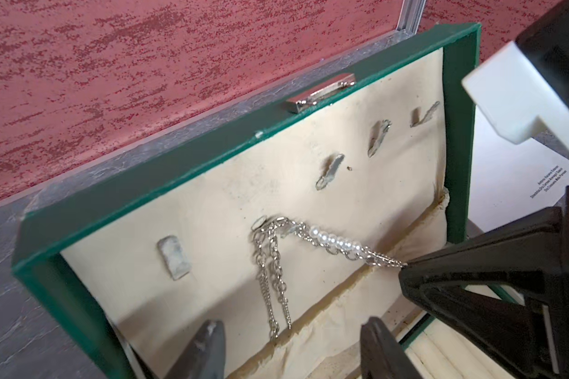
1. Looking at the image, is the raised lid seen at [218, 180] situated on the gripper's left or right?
left
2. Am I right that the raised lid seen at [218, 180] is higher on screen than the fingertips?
yes
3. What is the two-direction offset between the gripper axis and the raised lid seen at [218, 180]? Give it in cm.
left by 3 cm, then up by 2 cm
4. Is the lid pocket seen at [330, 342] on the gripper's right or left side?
right
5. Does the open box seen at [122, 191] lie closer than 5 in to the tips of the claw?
yes
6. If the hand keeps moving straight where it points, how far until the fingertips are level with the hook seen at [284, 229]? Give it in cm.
6 cm
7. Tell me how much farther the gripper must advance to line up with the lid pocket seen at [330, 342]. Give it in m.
0.06 m
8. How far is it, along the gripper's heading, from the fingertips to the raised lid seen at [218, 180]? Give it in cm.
5 cm
